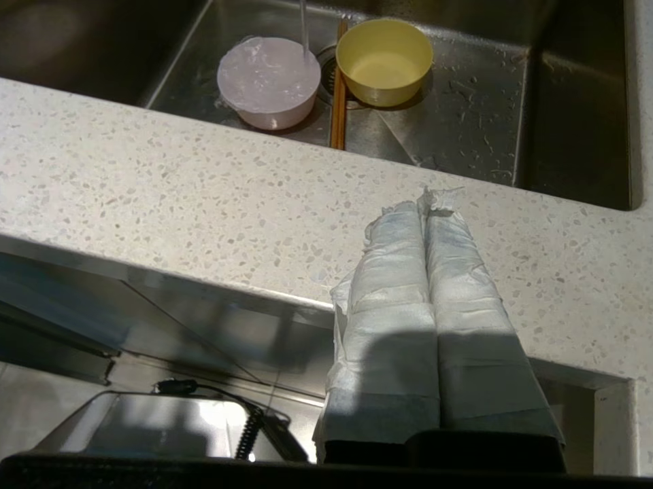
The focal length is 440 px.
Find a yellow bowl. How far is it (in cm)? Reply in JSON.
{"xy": [383, 48], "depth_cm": 58.6}
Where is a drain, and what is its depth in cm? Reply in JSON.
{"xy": [328, 82], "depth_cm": 59.5}
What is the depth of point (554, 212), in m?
0.25
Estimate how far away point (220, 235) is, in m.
0.23
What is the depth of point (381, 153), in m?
0.56
